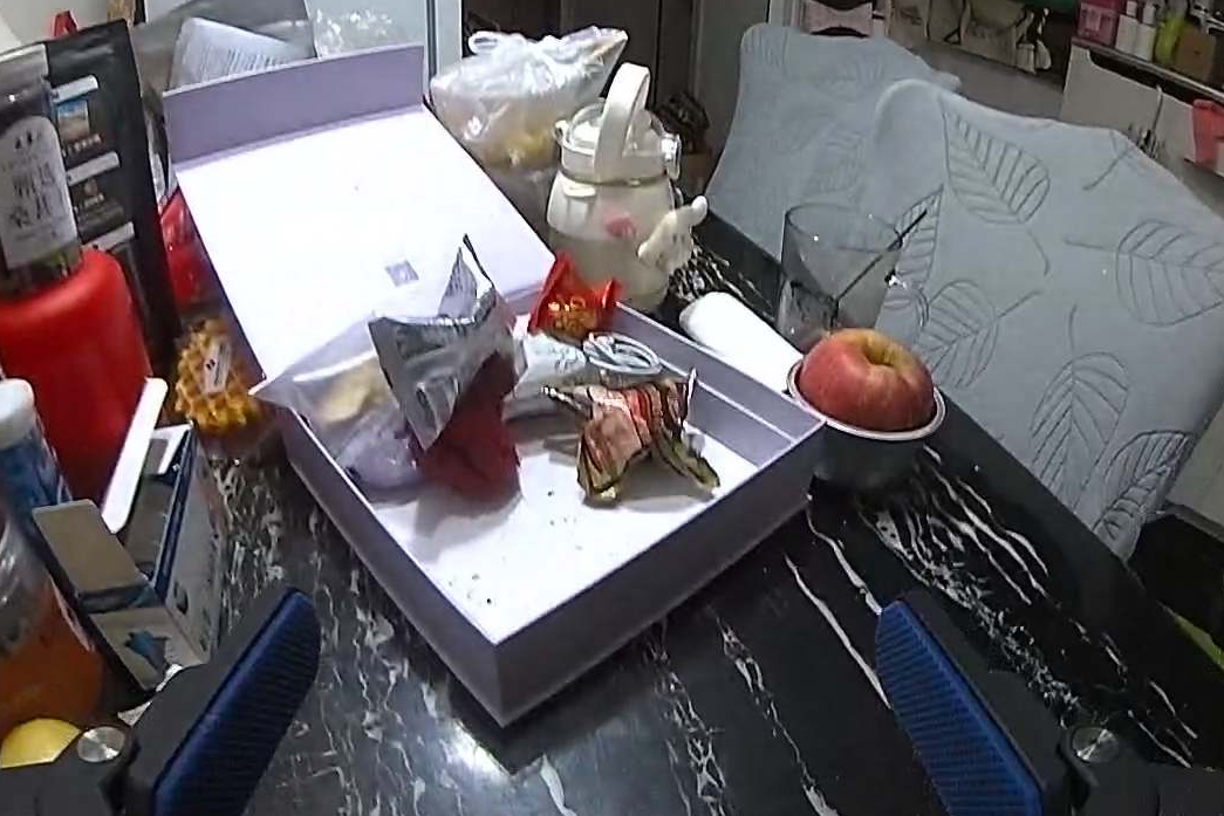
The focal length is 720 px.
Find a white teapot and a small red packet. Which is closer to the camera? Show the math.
White teapot: at (616, 217), depth ≈ 50.1 cm
Small red packet: at (571, 312), depth ≈ 44.3 cm
Comparison: 44.3 < 50.1
Answer: small red packet
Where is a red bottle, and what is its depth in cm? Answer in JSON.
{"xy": [69, 338], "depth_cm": 28.0}
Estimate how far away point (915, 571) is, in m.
0.356
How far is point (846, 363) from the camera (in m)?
0.381
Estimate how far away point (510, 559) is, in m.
0.356
